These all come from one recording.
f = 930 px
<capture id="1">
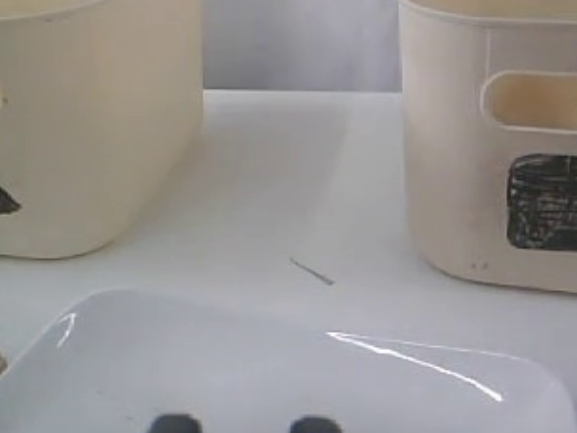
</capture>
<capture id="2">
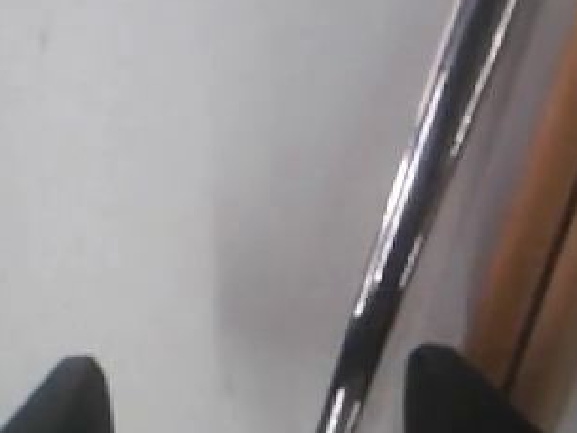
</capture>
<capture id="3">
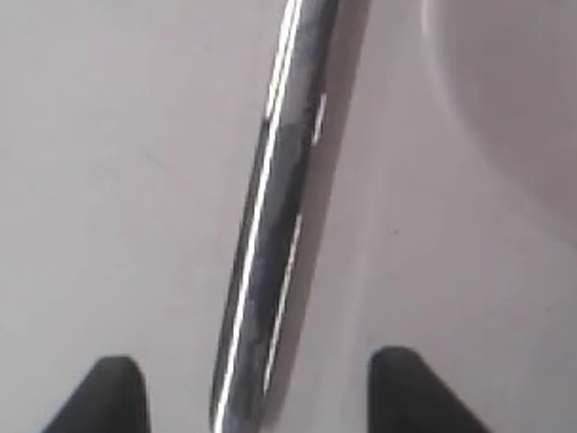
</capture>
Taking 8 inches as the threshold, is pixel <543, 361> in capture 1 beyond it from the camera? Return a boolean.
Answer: True
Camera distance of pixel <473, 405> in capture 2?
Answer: Roughly 4.0 inches from the viewpoint.
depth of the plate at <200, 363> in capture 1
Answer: That's 17.7 inches.
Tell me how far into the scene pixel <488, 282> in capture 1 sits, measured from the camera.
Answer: The depth is 20.1 inches.
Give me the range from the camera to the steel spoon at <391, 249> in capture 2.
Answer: Roughly 5.4 inches.
